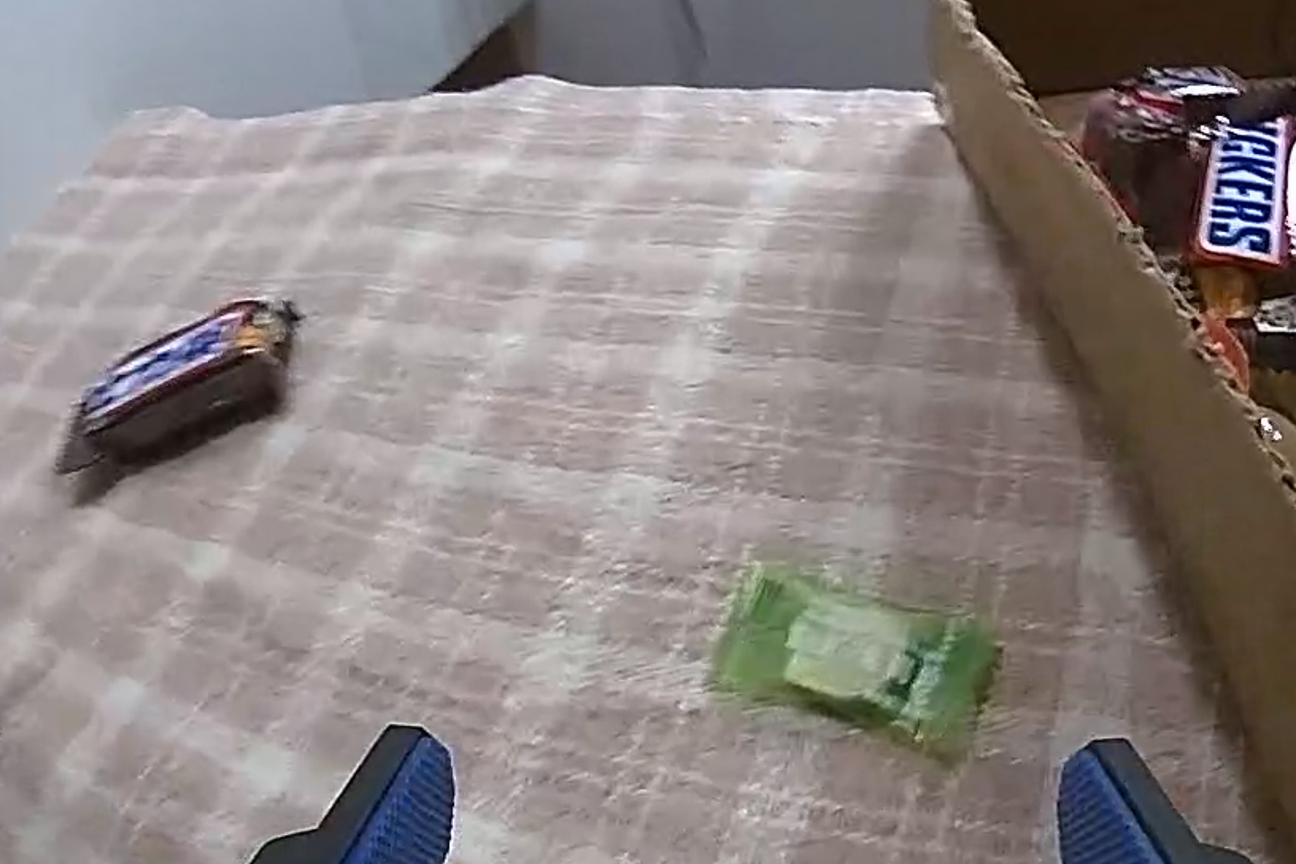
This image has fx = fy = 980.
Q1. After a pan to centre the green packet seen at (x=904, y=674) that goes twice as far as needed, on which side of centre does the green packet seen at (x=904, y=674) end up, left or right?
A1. Left.

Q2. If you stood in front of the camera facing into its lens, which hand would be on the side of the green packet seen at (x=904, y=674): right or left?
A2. Left.

